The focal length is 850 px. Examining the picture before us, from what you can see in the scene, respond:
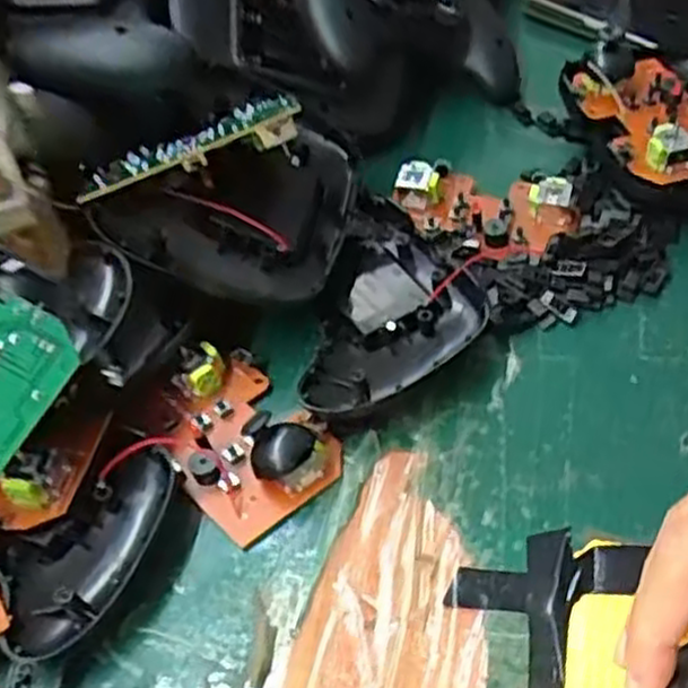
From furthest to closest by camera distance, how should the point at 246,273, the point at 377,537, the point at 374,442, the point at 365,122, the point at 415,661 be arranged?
the point at 365,122 → the point at 246,273 → the point at 374,442 → the point at 377,537 → the point at 415,661

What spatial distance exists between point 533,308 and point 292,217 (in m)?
0.115

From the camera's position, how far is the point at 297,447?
33.1 centimetres

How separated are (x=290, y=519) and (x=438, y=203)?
7.34 inches

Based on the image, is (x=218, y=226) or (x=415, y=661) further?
(x=218, y=226)

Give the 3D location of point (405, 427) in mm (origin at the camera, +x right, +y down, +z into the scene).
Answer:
(25, 35, 353)

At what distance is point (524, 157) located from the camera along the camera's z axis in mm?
467

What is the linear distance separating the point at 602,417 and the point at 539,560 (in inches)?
2.90

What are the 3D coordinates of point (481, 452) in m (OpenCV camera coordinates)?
(0.055, 0.043, 0.338)

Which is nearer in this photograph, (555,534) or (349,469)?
(555,534)

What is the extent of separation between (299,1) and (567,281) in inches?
7.49

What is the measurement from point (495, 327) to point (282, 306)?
90 mm

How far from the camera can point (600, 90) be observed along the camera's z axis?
0.446 meters

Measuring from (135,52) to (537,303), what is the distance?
0.191m

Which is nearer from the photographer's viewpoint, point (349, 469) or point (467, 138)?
point (349, 469)

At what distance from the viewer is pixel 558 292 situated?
15.23 inches

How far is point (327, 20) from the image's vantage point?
0.457 m

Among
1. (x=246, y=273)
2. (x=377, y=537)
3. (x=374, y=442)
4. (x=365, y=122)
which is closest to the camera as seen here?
(x=377, y=537)

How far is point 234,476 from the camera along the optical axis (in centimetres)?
34.0

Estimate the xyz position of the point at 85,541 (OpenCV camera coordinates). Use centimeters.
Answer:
(-9.3, 7.4, 32.9)

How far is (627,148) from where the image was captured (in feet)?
1.377

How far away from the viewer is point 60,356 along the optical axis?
12.78 inches

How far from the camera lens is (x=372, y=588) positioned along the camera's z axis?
304mm
